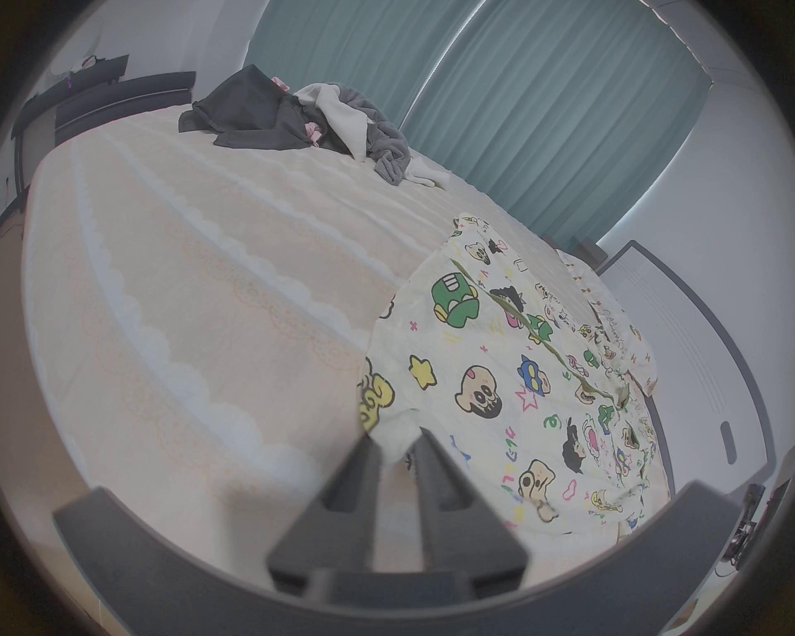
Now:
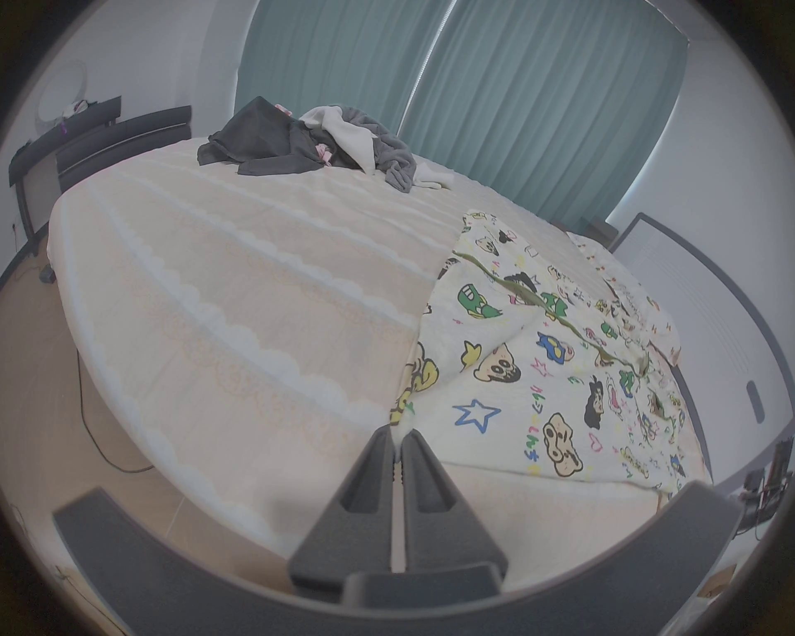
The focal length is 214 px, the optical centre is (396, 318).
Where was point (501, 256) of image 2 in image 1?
[491, 266]
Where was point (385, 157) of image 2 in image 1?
[379, 145]
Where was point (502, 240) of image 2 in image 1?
[492, 249]
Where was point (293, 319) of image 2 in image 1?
[215, 325]
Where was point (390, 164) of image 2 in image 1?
[383, 153]
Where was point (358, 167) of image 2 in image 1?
[348, 151]
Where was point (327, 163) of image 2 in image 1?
[314, 143]
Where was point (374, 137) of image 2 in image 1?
[370, 122]
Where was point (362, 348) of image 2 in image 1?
[292, 373]
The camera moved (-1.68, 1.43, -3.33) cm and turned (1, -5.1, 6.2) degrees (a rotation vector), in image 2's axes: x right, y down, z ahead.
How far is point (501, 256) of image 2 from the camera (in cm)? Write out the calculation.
In image 1: (491, 266)
Lens distortion: too large to triangulate
Estimated depth ≈ 27.8 cm
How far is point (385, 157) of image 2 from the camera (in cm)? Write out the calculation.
In image 1: (379, 145)
Lens distortion: too large to triangulate
Estimated depth ≈ 43.5 cm
